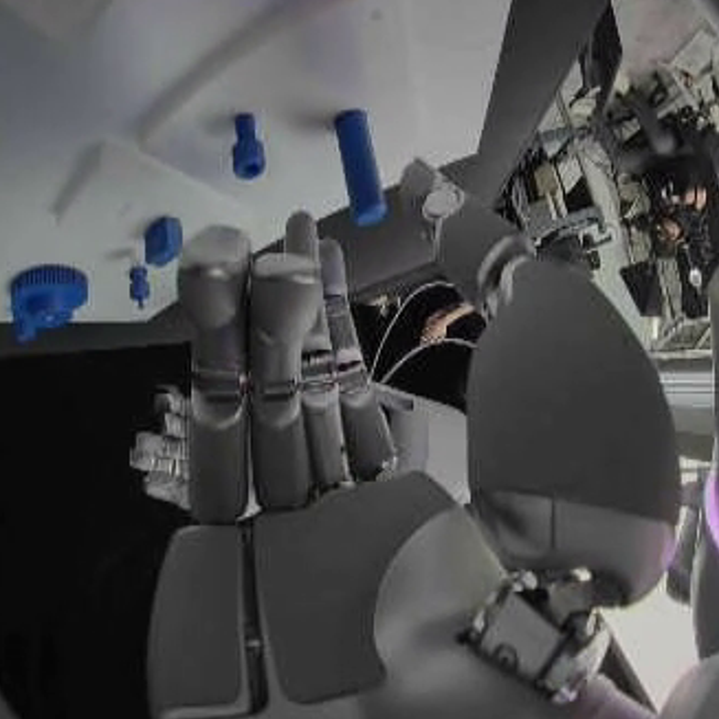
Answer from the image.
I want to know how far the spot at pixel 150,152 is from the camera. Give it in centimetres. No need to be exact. It's about 10cm away.
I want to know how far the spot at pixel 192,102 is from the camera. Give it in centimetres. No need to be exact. It's about 8cm away.
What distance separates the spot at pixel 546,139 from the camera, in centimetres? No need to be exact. 95cm or so.
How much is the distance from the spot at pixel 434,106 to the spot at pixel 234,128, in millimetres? Best guess: 102mm.
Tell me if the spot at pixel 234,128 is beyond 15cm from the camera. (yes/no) No.
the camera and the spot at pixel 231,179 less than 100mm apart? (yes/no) No.
